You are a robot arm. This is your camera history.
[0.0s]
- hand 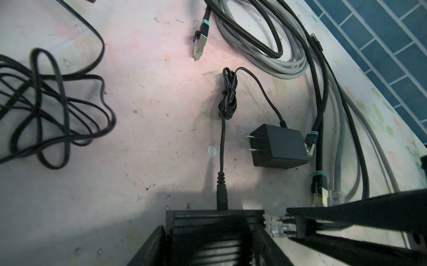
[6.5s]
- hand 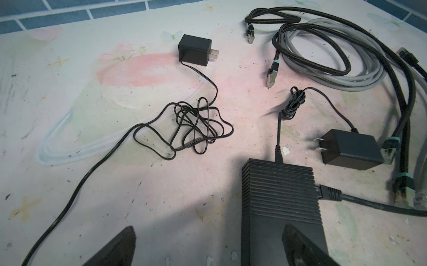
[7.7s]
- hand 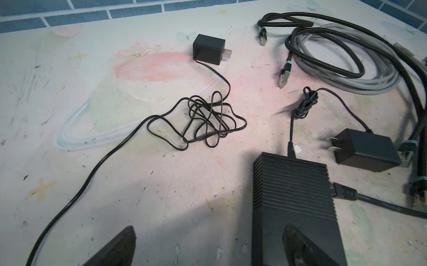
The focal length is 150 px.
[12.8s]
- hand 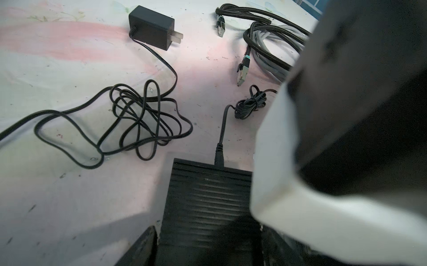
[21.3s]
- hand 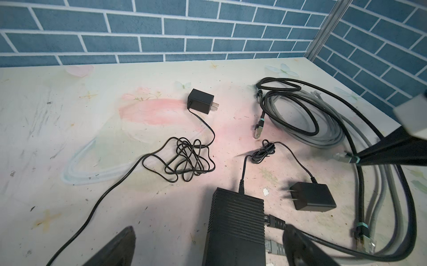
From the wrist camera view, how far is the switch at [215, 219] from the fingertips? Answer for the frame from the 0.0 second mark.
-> 0.4 inches
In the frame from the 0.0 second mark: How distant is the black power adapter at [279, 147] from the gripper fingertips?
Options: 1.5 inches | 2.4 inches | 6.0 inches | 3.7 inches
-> 3.7 inches
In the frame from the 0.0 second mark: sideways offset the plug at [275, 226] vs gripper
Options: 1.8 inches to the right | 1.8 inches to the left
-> 1.8 inches to the right
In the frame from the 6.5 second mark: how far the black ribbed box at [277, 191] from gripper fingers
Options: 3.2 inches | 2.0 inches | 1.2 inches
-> 3.2 inches
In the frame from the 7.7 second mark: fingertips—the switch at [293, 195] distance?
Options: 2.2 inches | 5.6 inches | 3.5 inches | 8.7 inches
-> 3.5 inches
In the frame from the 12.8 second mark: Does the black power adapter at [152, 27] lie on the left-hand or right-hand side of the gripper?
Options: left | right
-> left
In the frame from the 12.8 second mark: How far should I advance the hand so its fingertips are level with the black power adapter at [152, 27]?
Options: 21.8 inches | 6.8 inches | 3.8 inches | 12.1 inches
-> 6.8 inches
